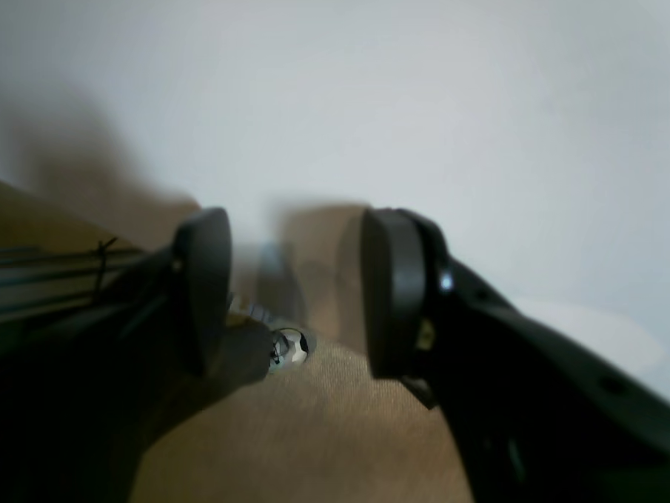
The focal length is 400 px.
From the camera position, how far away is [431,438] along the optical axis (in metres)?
0.830

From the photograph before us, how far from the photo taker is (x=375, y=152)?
0.129 meters

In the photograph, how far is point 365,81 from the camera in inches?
5.08

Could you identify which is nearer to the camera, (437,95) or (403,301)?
(403,301)

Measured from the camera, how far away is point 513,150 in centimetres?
11.5

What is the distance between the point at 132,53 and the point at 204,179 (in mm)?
64

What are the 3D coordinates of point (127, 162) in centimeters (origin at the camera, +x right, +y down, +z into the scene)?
(-8.9, -3.8, 16.6)

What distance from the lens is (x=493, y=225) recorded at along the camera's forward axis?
0.387 feet

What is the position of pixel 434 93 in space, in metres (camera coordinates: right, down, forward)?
(0.029, -0.047, 0.122)

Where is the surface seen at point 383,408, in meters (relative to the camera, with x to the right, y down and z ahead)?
(0.101, 0.333, 0.861)

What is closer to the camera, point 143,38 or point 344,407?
point 143,38

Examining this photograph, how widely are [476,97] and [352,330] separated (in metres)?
0.080

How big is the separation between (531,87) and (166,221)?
0.134 meters

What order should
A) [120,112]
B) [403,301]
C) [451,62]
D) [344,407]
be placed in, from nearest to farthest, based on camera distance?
[403,301]
[451,62]
[120,112]
[344,407]

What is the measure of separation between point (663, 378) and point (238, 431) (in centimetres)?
104.1

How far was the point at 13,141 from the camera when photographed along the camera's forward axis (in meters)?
0.189

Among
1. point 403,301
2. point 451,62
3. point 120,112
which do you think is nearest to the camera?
point 403,301

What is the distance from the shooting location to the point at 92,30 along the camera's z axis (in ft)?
0.544

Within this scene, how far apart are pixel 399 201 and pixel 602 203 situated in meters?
0.052

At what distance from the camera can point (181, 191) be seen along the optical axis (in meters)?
0.157

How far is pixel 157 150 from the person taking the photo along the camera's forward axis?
16.0 centimetres

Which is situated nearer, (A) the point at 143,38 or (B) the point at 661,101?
(B) the point at 661,101

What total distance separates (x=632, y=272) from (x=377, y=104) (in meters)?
0.083
